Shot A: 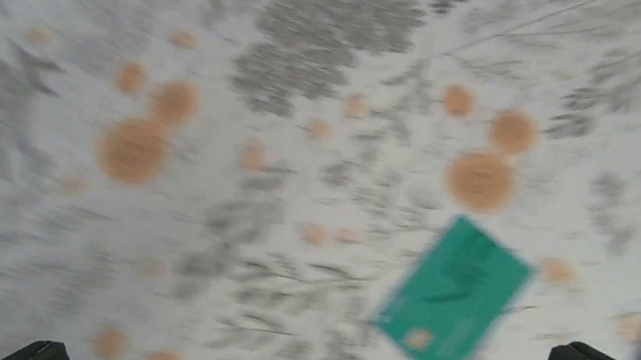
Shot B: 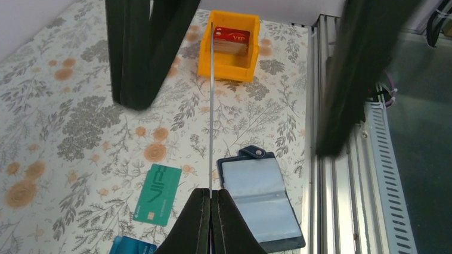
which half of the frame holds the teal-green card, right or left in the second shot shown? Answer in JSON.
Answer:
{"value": "left"}
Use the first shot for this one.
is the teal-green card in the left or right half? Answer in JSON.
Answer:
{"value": "right"}
